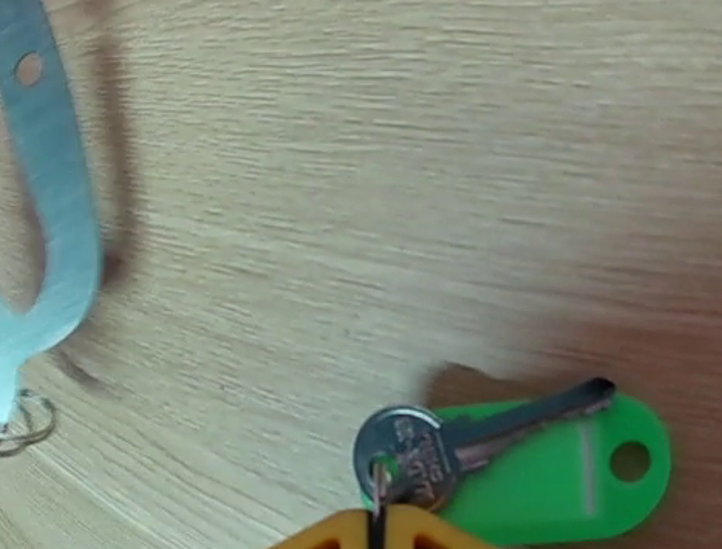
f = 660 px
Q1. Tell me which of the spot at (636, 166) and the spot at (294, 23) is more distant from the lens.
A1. Of the spot at (636, 166) and the spot at (294, 23), the camera is farther from the spot at (294, 23).

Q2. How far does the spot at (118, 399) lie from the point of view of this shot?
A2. From the viewpoint of this photo, the spot at (118, 399) is 0.152 metres away.

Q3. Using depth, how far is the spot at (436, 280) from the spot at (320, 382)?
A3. The direct distance between the spot at (436, 280) and the spot at (320, 382) works out to 0.030 metres.

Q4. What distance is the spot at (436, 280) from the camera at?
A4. The z-distance from the camera to the spot at (436, 280) is 0.099 metres.

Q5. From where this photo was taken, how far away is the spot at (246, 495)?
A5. The distance between the lens and the spot at (246, 495) is 0.129 metres.

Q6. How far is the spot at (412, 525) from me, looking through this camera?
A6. The range from the camera to the spot at (412, 525) is 0.085 metres.

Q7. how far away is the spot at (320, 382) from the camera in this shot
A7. The camera sees the spot at (320, 382) at a depth of 0.114 metres.

